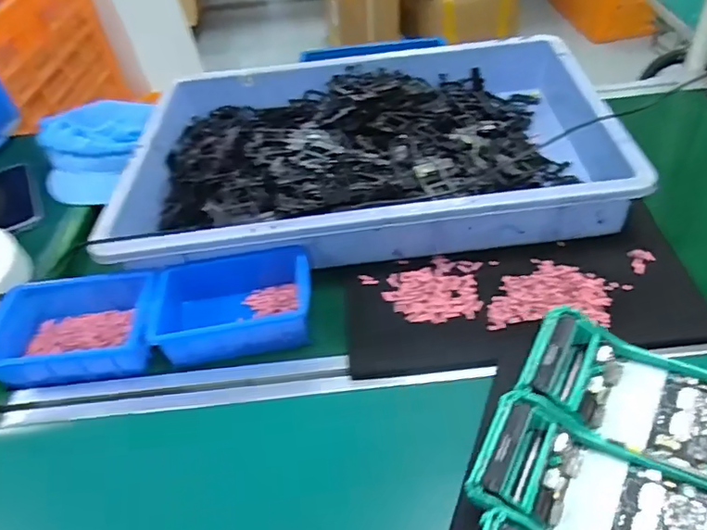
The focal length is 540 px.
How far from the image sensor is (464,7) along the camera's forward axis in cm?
206.5

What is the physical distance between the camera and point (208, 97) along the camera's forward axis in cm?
77.2

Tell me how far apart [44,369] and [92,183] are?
0.294 metres

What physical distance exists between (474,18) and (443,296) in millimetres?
1922

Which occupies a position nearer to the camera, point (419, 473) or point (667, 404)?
point (667, 404)

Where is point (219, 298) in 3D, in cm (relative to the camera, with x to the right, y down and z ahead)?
(-13.9, 3.5, 58.3)

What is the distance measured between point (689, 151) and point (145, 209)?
79.1 centimetres

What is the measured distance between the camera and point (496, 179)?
58.4cm

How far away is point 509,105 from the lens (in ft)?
2.371

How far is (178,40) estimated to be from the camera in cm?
173.2

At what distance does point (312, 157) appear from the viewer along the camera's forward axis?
623mm

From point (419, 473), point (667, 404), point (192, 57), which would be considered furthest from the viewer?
point (192, 57)

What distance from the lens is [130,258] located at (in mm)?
534

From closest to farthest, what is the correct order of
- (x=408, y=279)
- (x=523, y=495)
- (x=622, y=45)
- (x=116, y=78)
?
(x=523, y=495)
(x=408, y=279)
(x=116, y=78)
(x=622, y=45)

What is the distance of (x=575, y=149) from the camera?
2.156 ft

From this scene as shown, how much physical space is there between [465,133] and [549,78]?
8.71 inches

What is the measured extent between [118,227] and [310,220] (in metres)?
0.207

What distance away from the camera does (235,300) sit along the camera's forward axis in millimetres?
591

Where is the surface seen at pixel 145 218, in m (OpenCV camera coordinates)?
(-0.229, -0.052, 0.626)

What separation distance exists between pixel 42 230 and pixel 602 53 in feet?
7.664

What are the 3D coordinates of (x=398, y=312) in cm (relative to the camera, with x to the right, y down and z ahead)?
(4.4, 4.6, 52.4)

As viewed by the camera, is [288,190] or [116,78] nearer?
[288,190]

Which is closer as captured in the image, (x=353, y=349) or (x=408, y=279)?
(x=353, y=349)
